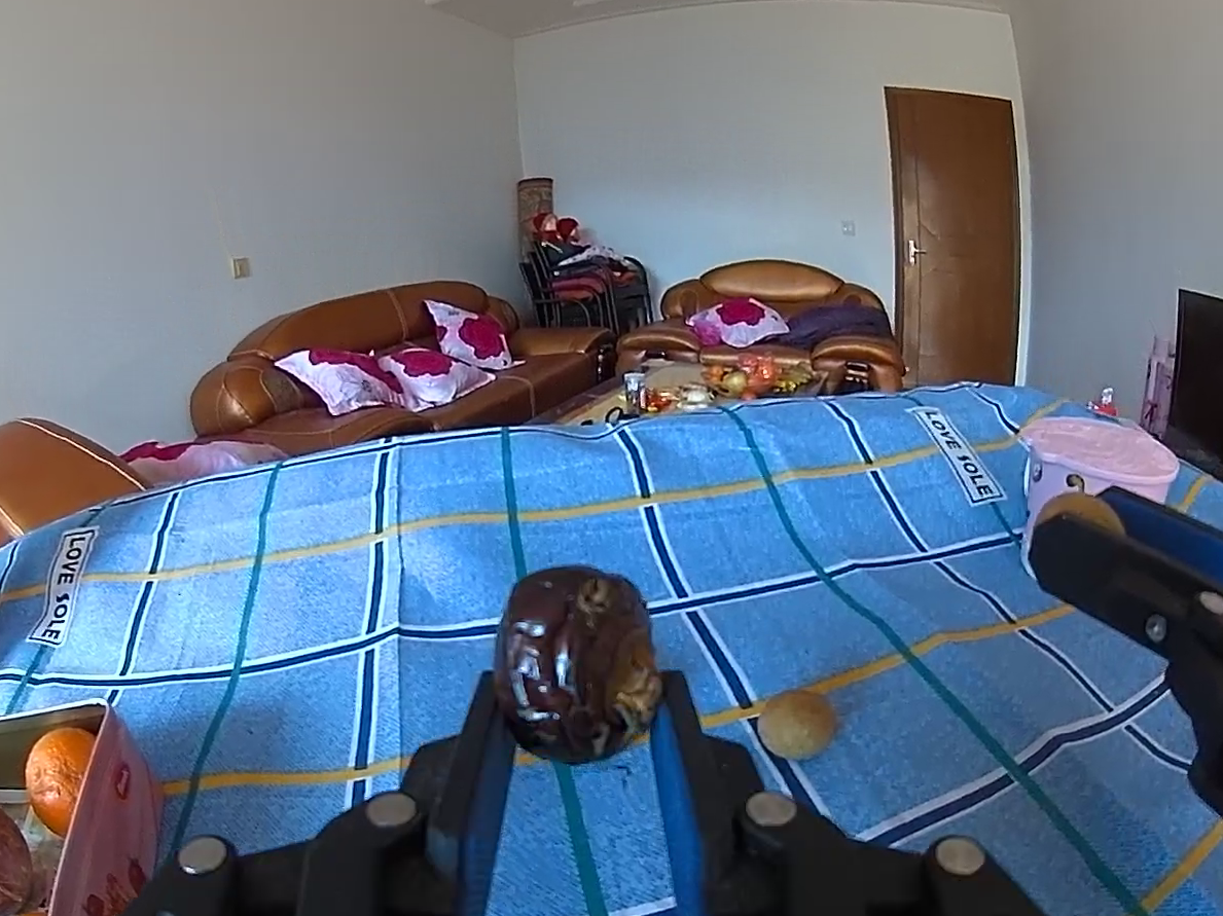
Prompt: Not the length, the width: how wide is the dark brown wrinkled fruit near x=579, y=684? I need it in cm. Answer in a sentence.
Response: Edge to edge, the dark brown wrinkled fruit near x=579, y=684 spans 2.8 centimetres.

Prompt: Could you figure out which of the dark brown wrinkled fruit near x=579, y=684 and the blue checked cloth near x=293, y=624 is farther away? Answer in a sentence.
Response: Of the dark brown wrinkled fruit near x=579, y=684 and the blue checked cloth near x=293, y=624, the more remote from the camera is the blue checked cloth.

